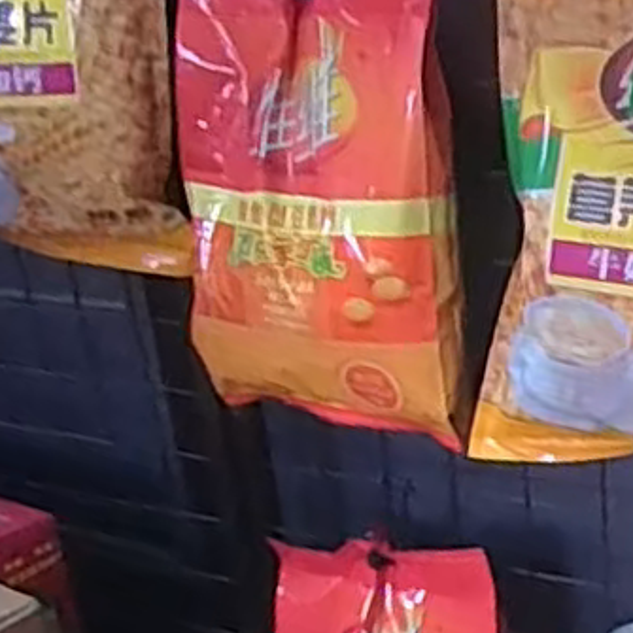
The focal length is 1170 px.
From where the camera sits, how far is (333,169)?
871mm

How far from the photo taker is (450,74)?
0.820m

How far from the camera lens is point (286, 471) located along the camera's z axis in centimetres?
113.5

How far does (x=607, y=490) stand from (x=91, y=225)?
458 millimetres

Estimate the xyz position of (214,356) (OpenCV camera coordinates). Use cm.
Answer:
(-8.2, 3.4, 98.3)

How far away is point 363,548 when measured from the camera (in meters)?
0.992

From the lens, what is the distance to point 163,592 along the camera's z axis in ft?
3.945

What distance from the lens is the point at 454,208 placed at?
844 mm

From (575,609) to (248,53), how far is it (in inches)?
20.79

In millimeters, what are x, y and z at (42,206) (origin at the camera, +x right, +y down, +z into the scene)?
(-212, -84, 974)

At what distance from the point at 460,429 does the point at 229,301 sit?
0.207 metres

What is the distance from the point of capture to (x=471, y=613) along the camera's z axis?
0.951m

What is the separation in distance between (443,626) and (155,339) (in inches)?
15.43

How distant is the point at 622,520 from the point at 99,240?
0.474m

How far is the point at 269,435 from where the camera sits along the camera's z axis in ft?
3.666

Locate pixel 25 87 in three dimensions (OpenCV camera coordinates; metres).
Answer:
(-0.217, -0.171, 0.951)

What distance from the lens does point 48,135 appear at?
3.146 feet
